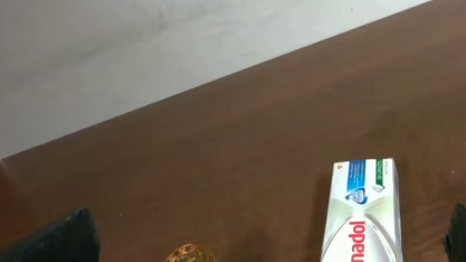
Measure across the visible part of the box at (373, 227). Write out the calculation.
Real size ≈ 5.2 cm
Endpoints: (325, 227), (399, 227)
Apparent size = 399 - 325 = 74 px
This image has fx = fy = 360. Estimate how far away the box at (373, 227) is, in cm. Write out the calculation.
Distance = focal length * real size / apparent size = 360 * 5.2 / 74 = 25.3 cm
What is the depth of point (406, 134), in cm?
35.9
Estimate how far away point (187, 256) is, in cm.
24.5
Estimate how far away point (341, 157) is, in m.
0.364
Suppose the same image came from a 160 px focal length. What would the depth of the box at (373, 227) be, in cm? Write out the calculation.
Distance = focal length * real size / apparent size = 160 * 5.2 / 74 = 11.2 cm
